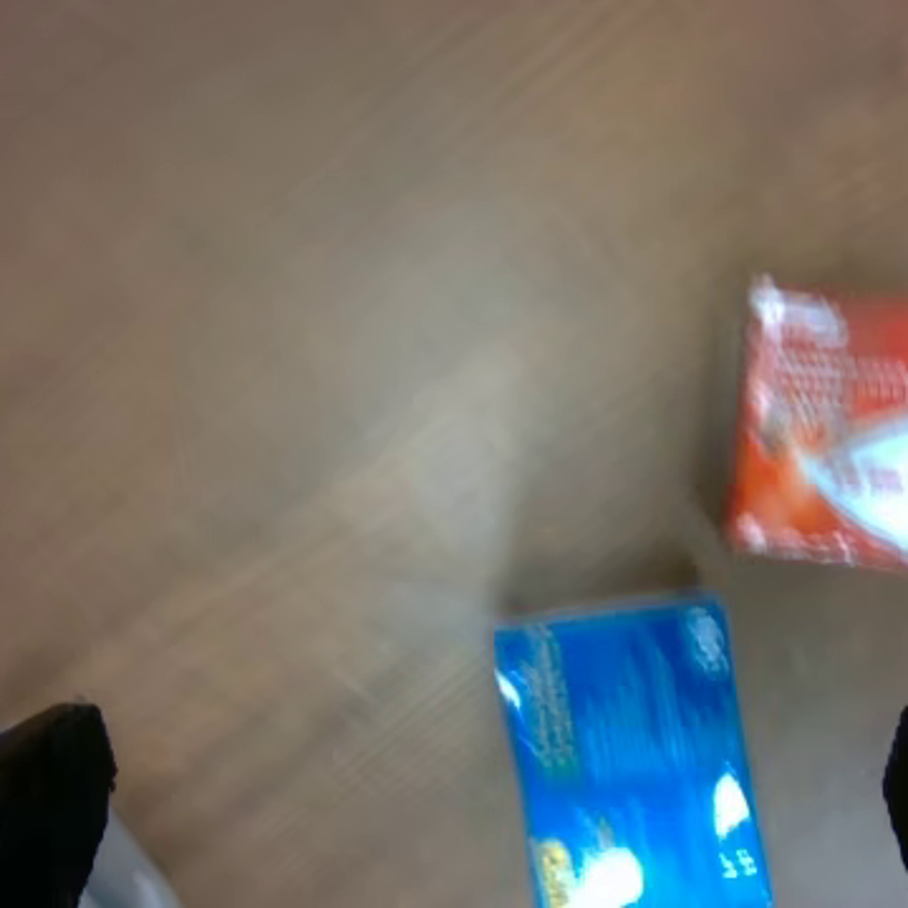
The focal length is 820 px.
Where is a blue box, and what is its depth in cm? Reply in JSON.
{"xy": [614, 679], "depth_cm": 28.0}
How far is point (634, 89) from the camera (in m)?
0.30
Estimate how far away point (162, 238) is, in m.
0.32
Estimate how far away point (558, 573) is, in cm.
31.0
